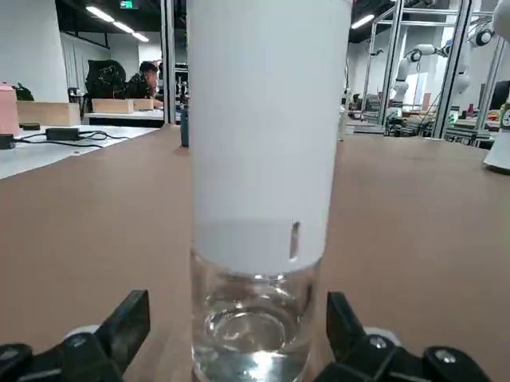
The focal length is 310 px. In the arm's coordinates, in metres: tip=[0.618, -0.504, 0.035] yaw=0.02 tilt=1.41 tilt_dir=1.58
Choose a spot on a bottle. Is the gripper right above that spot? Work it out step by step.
Bottle: at (263, 146)
Going straight down, the gripper lands at: (239, 353)
Gap right in the picture ≈ 0.008 m
Gap up in the picture ≈ -0.030 m, ignoring height (the point only appears above the landing spot because of the viewpoint)
Picture right, in the arm's axes = (cos(yaw), sin(yaw)) = (cos(0.02), sin(0.02)) = (1.000, 0.020)
Picture up, in the arm's axes = (-sin(yaw), cos(yaw)) = (-0.020, 1.000)
Move = gap right × picture right + gap up × picture up = 0.008 × (1.000, 0.020) + (-0.030) × (-0.020, 1.000) = (0.009, -0.030) m
New position = tip + move = (0.618, -0.504) + (0.009, -0.030) = (0.627, -0.534) m
Length of the move = √(0.009² + (-0.030)²) = 0.031 m
Lined up (within 0.02 m)? 0.031 ≥ 0.02, so no
